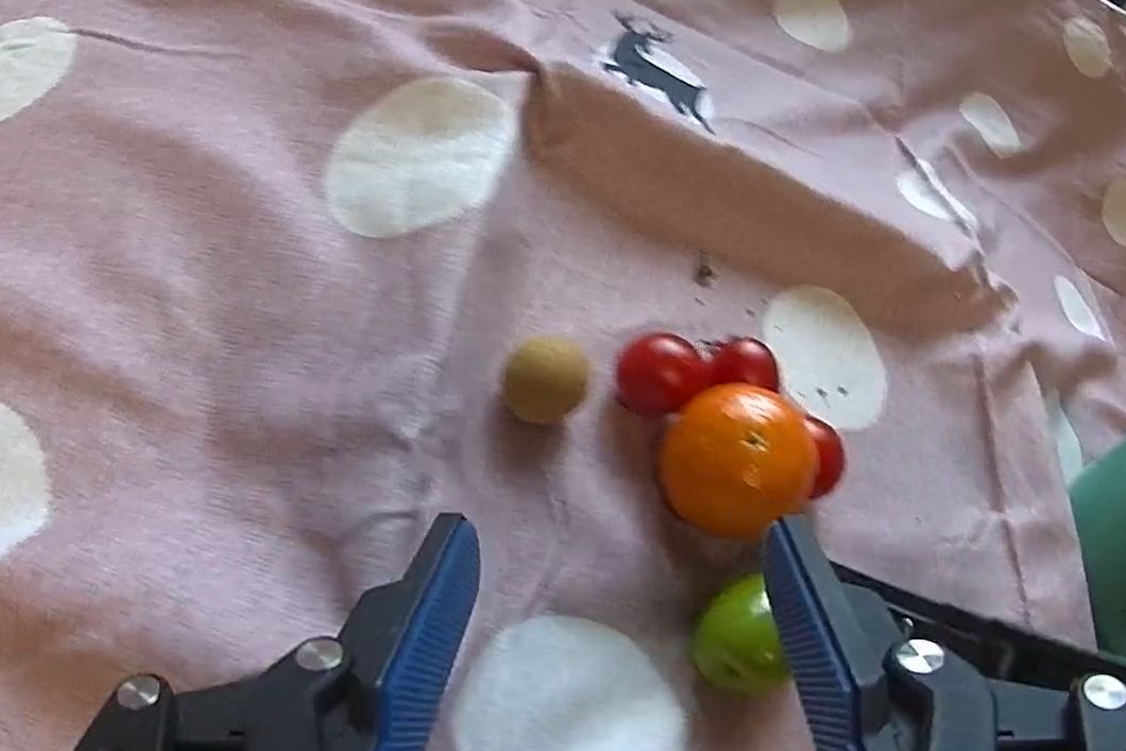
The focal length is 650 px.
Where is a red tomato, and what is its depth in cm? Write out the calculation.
Position in the image: (662, 373)
Endpoints: (621, 402), (693, 345)
Span in the image = √((693 − 621)² + (402 − 345)²) = 92 px
Physical span ≈ 2.9 cm
Distance = focal length × physical span / span in the image = 650 × 2.9 / 92 = 20.5 cm
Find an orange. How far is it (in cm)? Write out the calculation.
Position in the image: (738, 459)
Endpoints: (662, 442), (813, 480)
Span in the image = √((813 − 662)² + (480 − 442)²) = 156 px
Physical span ≈ 4.6 cm
Distance = focal length × physical span / span in the image = 650 × 4.6 / 156 = 19.2 cm
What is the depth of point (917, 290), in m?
0.299
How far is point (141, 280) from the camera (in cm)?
15.2
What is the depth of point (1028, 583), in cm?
22.7
